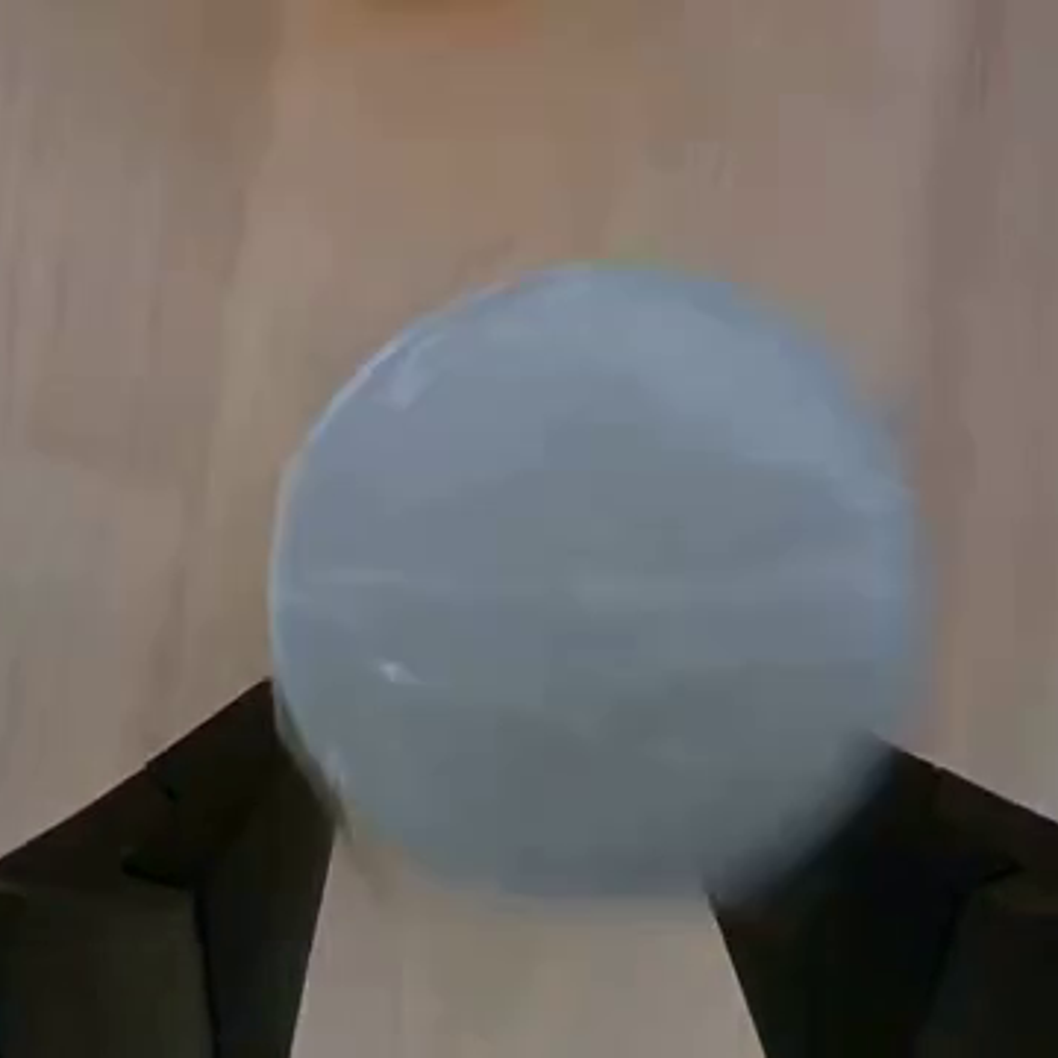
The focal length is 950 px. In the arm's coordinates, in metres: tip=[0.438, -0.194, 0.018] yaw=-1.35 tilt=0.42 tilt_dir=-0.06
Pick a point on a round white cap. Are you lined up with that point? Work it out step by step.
Round white cap: at (592, 574)
Where the gripper would land: (498, 703)
Gap right in the image ~ 0.000 m
Gap up in the image ~ 0.014 m
Image right, in the arm's axes = (cos(yaw), sin(yaw)) = (cos(-1.35), sin(-1.35)) = (0.219, -0.976)
Image up, in the arm's axes = (-sin(yaw), cos(yaw)) = (0.976, 0.219)
Move = gap right * image right + gap up * image up = 0.000 * (0.219, -0.976) + 0.014 * (0.976, 0.219) = (0.014, 0.003) m
Goal = tip + move = (0.438, -0.194) + (0.014, 0.003) = (0.452, -0.191) m
Length of the move = sqrt(0.014**2 + 0.003**2) = 0.014 m
Lined up (within 0.02 m)? 0.014 < 0.02, so yes
